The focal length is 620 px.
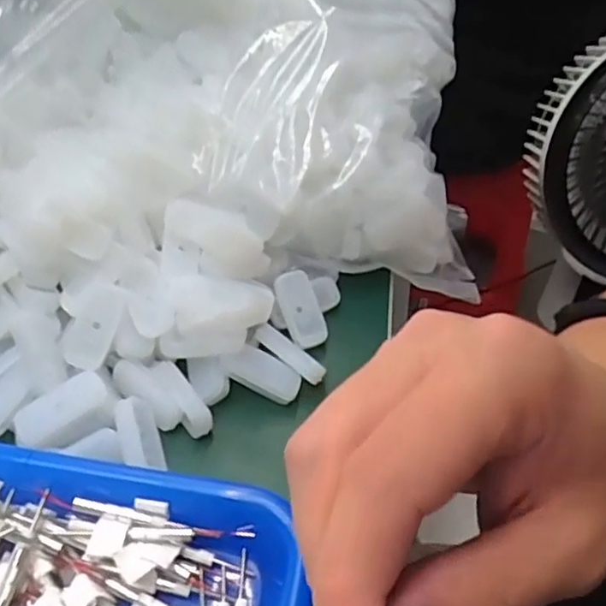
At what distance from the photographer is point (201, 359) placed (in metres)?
0.31

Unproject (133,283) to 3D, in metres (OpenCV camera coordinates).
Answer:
(-0.086, -0.010, 0.316)

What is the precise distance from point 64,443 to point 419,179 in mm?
241

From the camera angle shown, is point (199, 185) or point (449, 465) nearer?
point (449, 465)

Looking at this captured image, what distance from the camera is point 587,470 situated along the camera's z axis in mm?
150

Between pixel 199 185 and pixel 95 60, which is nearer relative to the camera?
pixel 199 185

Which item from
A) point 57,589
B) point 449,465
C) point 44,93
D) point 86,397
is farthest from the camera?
point 44,93

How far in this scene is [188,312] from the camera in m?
0.31

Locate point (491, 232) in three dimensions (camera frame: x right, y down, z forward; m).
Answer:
(0.373, -0.140, 1.237)

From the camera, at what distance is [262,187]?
1.128 feet

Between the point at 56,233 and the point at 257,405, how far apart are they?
131mm

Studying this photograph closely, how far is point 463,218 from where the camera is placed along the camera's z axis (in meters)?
1.41

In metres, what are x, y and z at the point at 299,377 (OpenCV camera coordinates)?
(-0.002, 0.038, 0.317)

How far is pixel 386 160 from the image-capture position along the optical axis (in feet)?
1.20

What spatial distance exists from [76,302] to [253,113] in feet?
0.48

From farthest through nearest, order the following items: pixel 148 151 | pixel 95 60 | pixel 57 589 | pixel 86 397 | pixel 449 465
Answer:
pixel 95 60
pixel 148 151
pixel 86 397
pixel 57 589
pixel 449 465

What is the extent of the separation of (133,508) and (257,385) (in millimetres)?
84

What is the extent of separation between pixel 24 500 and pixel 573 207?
48.8cm

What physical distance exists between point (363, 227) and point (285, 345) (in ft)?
0.28

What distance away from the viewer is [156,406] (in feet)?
1.00

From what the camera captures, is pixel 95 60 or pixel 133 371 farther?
pixel 95 60

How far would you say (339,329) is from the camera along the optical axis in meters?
0.37

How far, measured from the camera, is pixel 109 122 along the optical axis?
34.2cm
